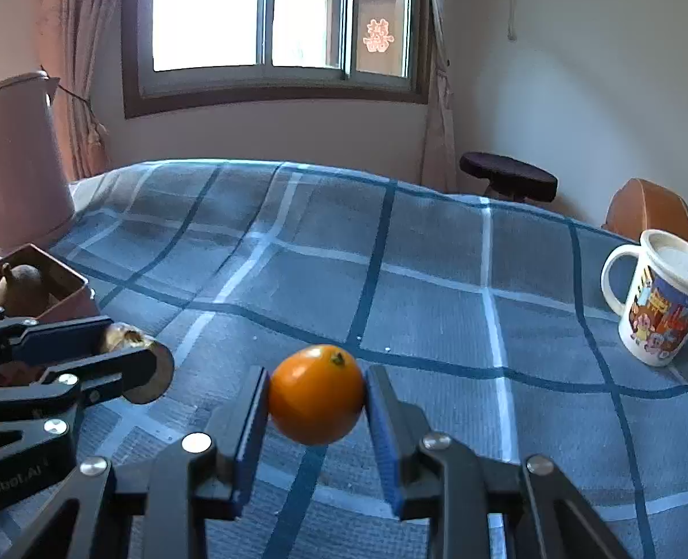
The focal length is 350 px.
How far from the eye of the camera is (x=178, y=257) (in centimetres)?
30.8

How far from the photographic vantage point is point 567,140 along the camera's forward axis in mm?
1824

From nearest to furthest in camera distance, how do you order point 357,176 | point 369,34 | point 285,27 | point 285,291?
point 285,291 < point 357,176 < point 285,27 < point 369,34

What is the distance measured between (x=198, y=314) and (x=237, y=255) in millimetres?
86

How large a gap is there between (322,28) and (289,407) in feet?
6.12

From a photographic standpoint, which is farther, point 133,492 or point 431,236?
point 431,236

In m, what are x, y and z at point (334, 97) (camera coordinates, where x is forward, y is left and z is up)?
(1.553, 0.030, 0.889)

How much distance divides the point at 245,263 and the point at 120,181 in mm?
268

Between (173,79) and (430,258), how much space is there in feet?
3.91

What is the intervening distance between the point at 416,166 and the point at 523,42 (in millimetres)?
1226

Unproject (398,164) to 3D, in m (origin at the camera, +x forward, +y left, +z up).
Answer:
(2.164, -0.359, 0.738)

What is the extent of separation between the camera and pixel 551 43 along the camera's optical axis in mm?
1595

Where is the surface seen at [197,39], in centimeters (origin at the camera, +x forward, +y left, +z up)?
(102.8, 53.7, 92.6)

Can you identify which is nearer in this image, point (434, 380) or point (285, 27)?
point (434, 380)

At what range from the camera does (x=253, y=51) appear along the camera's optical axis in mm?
1239

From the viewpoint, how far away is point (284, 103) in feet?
4.47

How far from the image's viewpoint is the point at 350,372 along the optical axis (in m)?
0.11

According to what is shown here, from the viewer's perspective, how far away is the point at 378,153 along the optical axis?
1.98 m

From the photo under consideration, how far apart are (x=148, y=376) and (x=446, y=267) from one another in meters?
0.26

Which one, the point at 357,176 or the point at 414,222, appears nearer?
the point at 414,222

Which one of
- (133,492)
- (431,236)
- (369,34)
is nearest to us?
(133,492)

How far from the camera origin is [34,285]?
197 mm

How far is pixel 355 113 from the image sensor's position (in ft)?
5.59
